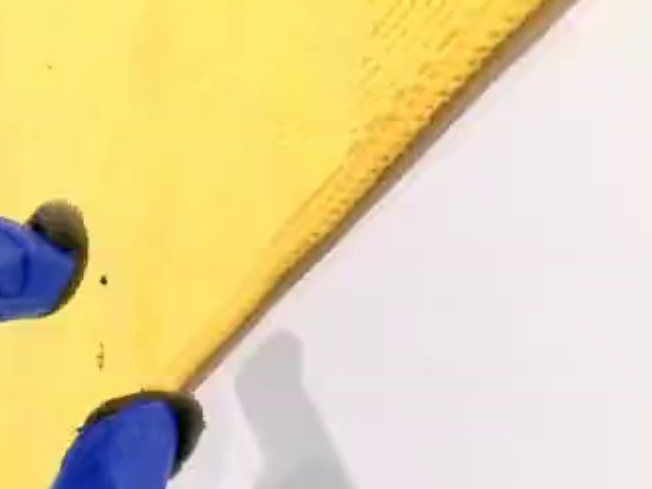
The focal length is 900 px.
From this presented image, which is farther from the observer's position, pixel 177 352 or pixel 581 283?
pixel 177 352

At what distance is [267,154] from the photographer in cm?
19.1

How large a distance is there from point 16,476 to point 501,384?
0.18 m

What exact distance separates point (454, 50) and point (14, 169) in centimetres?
20.3

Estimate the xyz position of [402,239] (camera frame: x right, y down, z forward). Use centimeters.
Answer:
(1.4, -0.1, 16.4)

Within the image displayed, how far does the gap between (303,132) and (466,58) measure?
0.135 feet

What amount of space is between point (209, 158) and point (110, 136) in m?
0.06

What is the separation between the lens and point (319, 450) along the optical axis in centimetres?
17.1

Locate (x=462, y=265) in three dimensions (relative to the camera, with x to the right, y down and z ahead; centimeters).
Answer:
(2.2, 0.4, 15.3)

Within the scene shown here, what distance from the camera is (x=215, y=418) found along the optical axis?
195 millimetres

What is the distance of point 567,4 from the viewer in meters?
0.14

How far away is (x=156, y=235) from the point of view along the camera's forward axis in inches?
8.76

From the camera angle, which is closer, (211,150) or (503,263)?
(503,263)

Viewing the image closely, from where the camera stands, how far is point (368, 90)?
0.17 meters

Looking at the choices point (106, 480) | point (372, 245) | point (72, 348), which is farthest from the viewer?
point (72, 348)

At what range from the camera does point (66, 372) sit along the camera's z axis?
9.86 inches

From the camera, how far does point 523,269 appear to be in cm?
14.3

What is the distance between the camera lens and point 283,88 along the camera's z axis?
7.50 inches

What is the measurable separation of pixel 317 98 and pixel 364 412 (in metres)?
0.06

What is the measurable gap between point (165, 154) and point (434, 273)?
0.09 metres

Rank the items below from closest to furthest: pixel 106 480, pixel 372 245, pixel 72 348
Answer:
1. pixel 106 480
2. pixel 372 245
3. pixel 72 348

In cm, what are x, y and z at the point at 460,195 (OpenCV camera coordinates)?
(2.2, -0.8, 15.6)

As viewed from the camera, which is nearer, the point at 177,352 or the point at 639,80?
the point at 639,80
